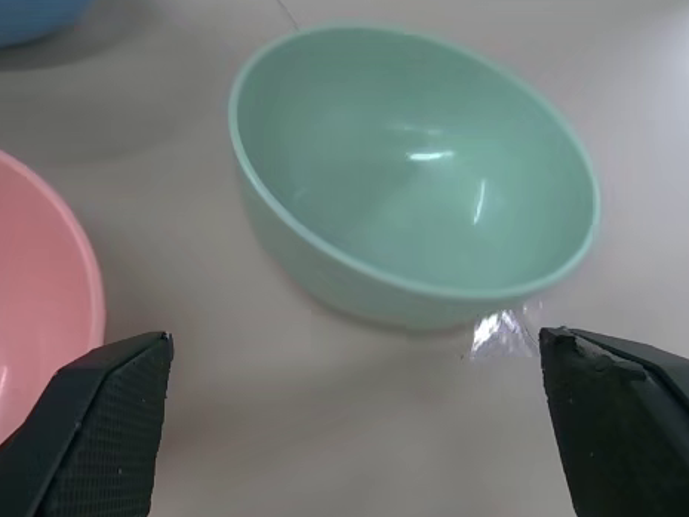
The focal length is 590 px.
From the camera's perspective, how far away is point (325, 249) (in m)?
0.17

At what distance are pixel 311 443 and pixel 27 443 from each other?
131 mm

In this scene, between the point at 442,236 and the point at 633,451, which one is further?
the point at 442,236

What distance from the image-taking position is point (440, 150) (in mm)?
270

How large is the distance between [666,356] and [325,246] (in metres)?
0.10

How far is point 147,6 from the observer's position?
300mm

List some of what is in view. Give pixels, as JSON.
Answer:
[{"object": "small shiny clear scrap", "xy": [495, 331]}]

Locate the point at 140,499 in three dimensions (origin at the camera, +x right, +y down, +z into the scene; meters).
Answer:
(-0.029, 0.034, 0.079)

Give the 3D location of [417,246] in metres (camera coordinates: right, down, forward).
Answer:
(0.029, -0.005, 0.244)

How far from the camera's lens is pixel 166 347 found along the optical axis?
0.10 m

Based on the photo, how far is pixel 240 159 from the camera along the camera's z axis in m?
0.18

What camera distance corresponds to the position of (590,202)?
0.22 metres

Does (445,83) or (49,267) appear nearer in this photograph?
(49,267)

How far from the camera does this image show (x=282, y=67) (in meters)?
0.23

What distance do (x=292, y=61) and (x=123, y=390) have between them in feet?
0.60

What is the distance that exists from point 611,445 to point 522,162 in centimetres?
19.5

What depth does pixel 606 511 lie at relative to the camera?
78mm

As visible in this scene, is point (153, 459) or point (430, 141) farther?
point (430, 141)
